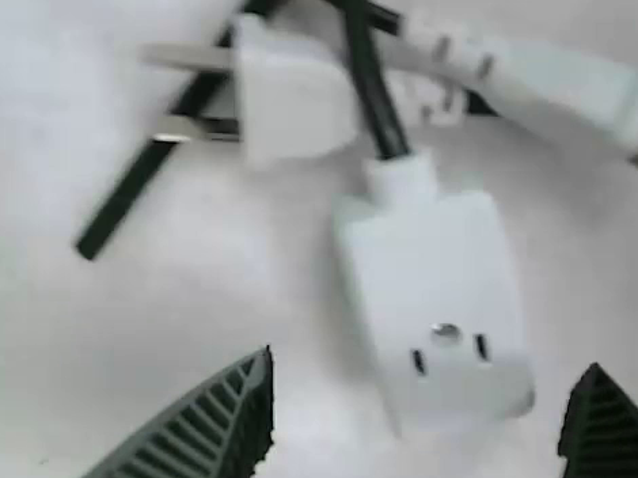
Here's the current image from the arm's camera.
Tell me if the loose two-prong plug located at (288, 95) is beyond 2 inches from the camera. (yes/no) Yes
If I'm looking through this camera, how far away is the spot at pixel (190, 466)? 3.7 inches
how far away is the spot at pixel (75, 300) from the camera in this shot 4.9 inches
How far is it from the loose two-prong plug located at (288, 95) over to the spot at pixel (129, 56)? 1.1 inches
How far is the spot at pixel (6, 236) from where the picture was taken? 4.6 inches
